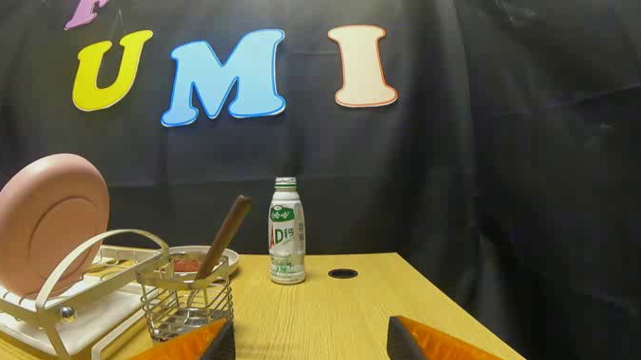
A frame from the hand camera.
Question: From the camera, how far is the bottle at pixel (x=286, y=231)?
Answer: 47.6 cm from the camera.

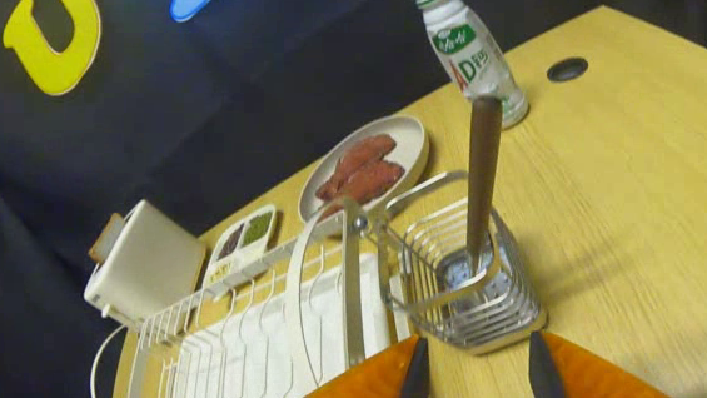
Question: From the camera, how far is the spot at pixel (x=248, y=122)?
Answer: 72.1 cm from the camera.

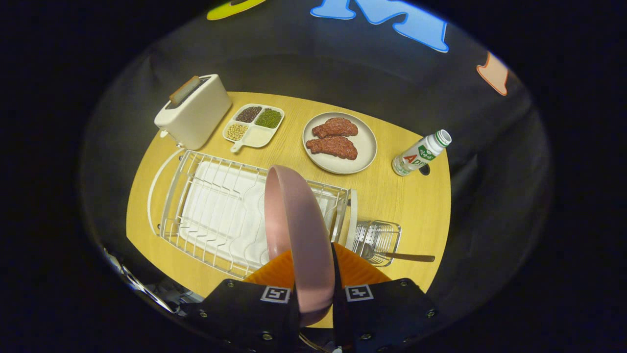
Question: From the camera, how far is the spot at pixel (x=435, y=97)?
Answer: 33.6 cm from the camera.

